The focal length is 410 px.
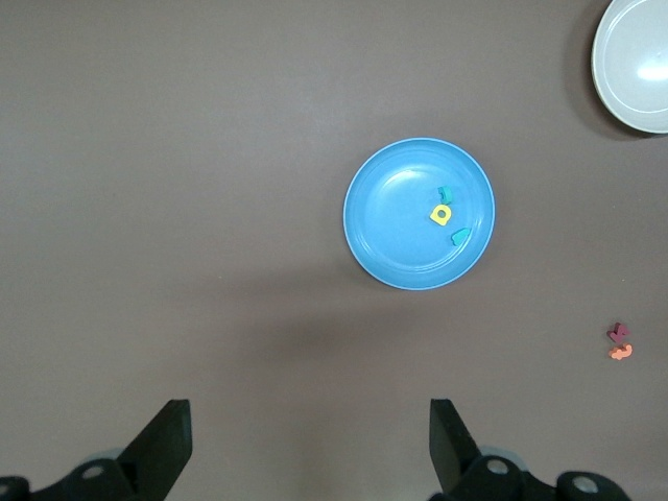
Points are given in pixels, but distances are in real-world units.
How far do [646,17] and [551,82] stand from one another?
0.13 metres

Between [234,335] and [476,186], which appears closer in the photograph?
[476,186]

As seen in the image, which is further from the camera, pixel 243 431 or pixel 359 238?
pixel 243 431

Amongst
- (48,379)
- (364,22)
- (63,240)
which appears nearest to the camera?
(364,22)

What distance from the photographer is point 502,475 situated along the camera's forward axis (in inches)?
3.94

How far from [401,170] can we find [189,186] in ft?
0.91

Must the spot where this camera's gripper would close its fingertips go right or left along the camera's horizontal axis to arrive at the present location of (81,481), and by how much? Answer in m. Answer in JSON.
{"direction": "left", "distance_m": 0.053}

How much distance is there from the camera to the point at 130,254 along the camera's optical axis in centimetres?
54.5

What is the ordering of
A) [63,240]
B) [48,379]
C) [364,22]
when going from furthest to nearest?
[48,379], [63,240], [364,22]

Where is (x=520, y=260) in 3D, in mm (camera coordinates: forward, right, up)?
(560, 254, -7)

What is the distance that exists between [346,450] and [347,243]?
314 millimetres

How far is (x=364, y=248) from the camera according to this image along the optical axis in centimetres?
54.0

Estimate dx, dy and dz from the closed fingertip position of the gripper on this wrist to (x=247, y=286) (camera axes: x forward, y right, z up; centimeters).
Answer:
(39.2, -11.3, 1.9)

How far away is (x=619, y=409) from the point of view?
23.82 inches

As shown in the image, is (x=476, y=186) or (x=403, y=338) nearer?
(x=476, y=186)

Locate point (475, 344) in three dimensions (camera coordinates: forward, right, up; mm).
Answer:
(580, 199, -129)

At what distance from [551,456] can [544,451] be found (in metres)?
0.01

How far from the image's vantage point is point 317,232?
0.55 meters

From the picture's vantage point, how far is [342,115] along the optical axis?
1.705 feet

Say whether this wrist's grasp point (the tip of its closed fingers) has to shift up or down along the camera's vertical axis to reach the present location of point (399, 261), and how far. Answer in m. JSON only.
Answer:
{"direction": "up", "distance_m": 0.054}

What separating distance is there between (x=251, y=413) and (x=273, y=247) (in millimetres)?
249

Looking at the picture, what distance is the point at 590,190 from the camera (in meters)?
0.55

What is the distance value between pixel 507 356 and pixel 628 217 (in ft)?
0.83

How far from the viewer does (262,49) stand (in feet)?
1.65

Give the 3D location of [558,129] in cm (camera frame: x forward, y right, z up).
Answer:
(53.0, 29.3, 16.5)

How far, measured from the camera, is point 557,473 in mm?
622

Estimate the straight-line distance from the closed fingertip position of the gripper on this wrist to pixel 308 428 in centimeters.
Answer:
47.5
